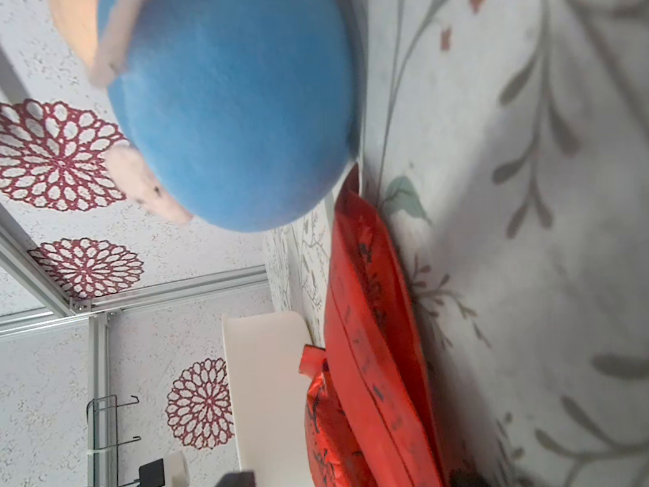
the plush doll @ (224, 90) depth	0.100 meters.
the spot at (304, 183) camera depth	0.124 meters.
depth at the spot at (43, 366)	0.895 meters.
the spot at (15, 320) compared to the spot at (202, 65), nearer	The spot at (202, 65).
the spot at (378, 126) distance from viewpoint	0.115 meters.
